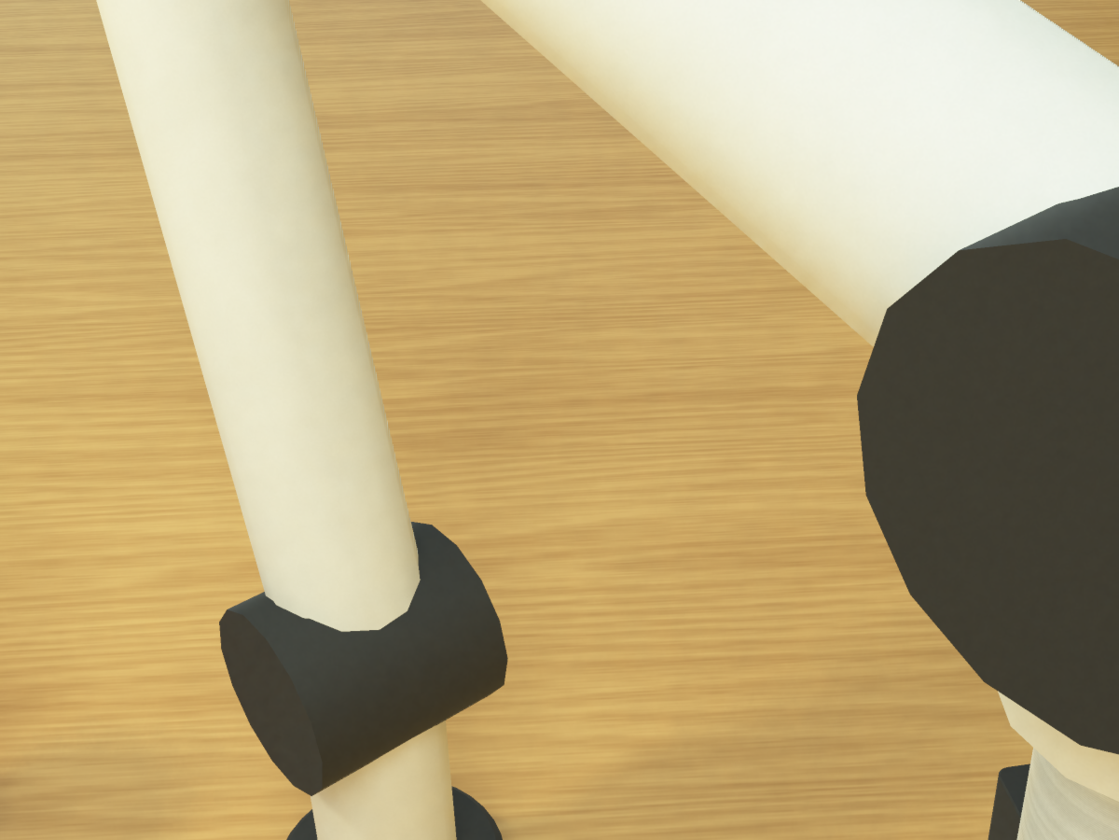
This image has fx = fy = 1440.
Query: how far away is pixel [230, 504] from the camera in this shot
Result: around 106.5 cm
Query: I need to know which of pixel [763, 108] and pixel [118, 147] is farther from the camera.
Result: pixel [118, 147]
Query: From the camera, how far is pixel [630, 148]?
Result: around 159.4 cm
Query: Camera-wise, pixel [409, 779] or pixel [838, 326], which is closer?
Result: pixel [409, 779]
